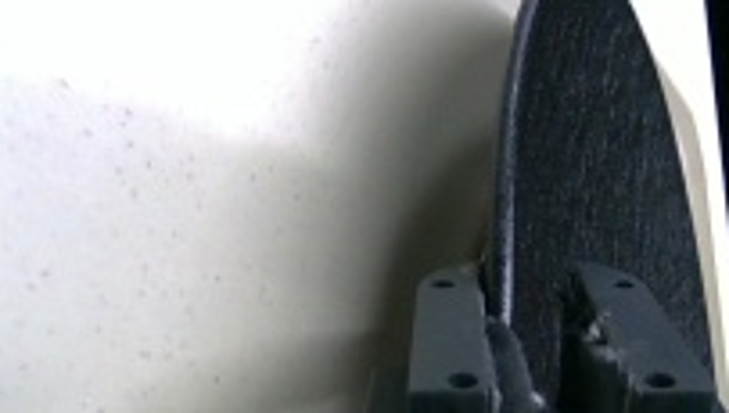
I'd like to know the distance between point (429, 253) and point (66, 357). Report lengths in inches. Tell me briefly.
Roughly 3.1 inches.
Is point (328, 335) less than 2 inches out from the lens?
No
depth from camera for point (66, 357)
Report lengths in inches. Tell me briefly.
3.2 inches from the camera.
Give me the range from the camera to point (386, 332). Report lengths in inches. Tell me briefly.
Its depth is about 4.9 inches.
